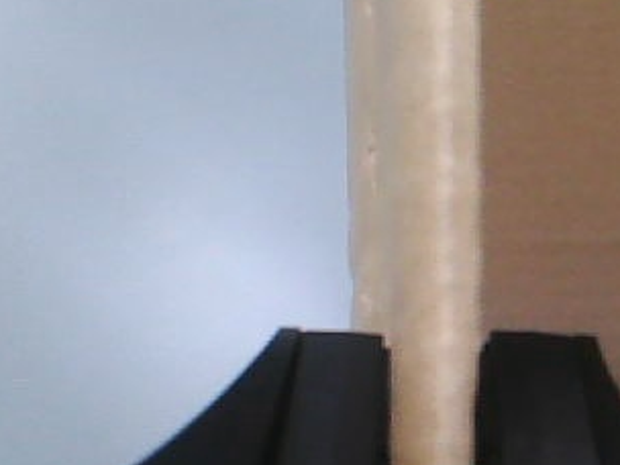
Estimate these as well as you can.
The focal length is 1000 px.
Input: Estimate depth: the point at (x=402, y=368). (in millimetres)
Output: Around 105 mm.
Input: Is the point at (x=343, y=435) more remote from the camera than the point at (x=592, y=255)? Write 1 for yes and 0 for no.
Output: 0
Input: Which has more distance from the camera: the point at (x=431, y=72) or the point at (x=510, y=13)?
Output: The point at (x=510, y=13) is farther.
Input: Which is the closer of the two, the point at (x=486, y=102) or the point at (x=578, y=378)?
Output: The point at (x=578, y=378) is nearer.
